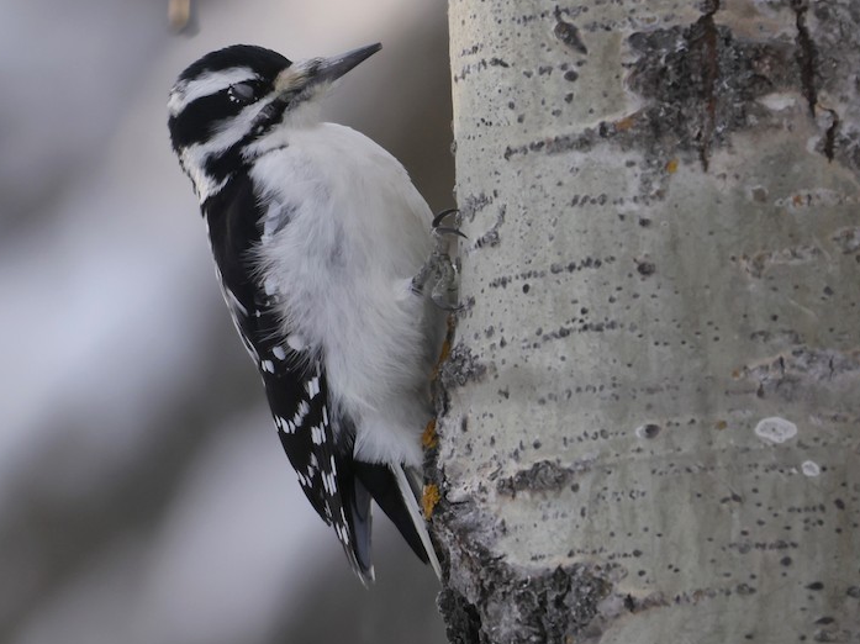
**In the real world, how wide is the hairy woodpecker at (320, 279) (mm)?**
That'd be about 79 millimeters.

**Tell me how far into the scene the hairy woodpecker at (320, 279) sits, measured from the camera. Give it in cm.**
Maybe 80.1 centimeters.

